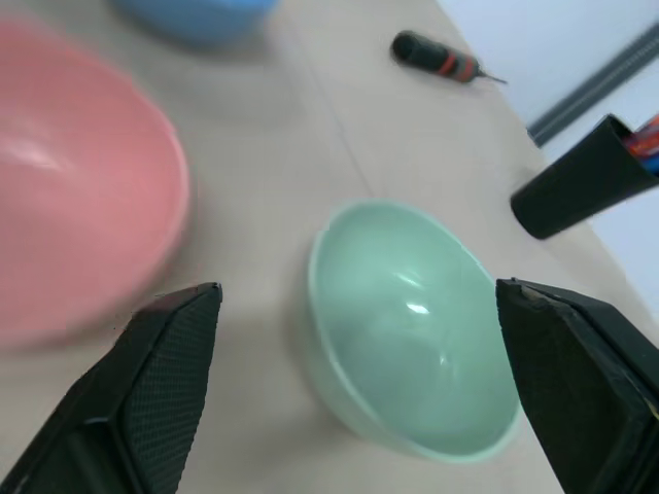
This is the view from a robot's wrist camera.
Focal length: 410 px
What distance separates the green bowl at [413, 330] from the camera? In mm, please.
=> 263 mm.
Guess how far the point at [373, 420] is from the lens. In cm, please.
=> 15.9 cm.
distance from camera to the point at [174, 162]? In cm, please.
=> 18.4 cm.
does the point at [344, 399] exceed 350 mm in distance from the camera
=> No.
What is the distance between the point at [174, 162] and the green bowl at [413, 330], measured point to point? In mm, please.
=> 176 mm.
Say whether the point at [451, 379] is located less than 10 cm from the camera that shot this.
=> No.
